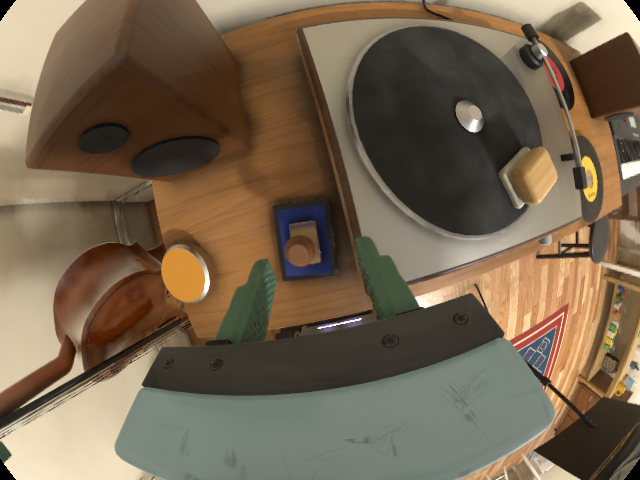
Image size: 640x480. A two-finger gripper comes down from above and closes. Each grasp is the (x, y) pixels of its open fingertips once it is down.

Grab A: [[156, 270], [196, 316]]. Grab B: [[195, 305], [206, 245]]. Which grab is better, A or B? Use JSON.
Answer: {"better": "B", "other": "slips"}

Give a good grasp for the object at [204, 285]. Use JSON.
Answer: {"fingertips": [[176, 240], [205, 301]]}

